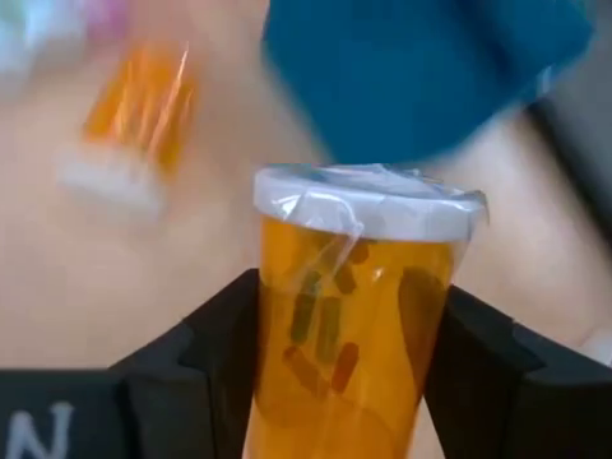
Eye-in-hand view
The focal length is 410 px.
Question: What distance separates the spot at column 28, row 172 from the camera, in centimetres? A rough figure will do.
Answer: 18

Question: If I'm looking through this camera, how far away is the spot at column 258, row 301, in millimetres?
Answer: 94

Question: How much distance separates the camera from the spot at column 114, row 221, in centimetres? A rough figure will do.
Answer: 19

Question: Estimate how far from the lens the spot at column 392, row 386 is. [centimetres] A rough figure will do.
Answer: 8

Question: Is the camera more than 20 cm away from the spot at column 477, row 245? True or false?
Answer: true

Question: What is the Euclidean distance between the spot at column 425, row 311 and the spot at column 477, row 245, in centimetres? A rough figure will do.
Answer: 23

